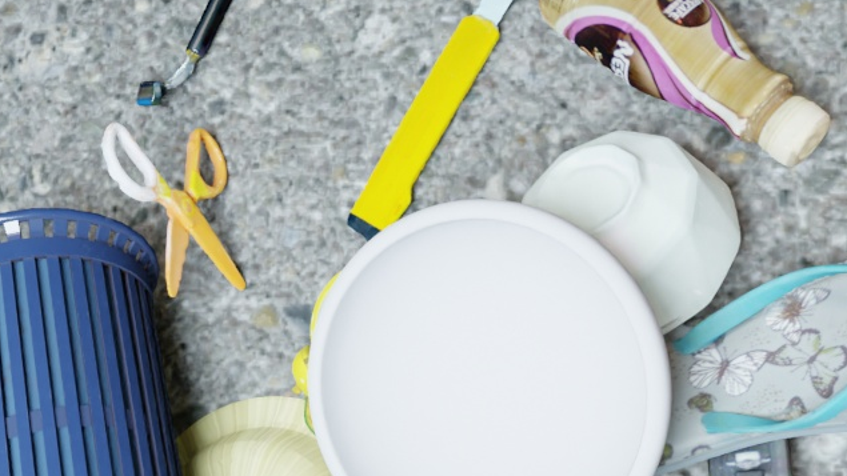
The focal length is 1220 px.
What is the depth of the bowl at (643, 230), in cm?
62.2
